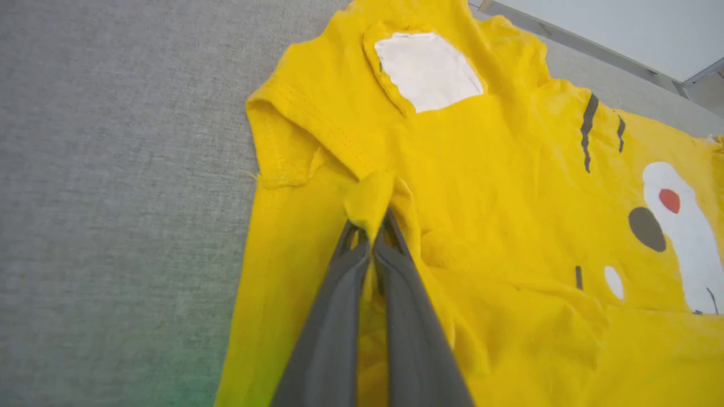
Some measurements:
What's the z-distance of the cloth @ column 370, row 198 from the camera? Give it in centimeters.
9.0 cm
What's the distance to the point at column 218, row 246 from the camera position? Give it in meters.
0.098 m
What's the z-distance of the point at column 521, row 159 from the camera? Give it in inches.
6.0 in
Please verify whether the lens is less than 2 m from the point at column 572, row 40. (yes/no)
yes
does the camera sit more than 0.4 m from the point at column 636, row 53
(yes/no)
yes
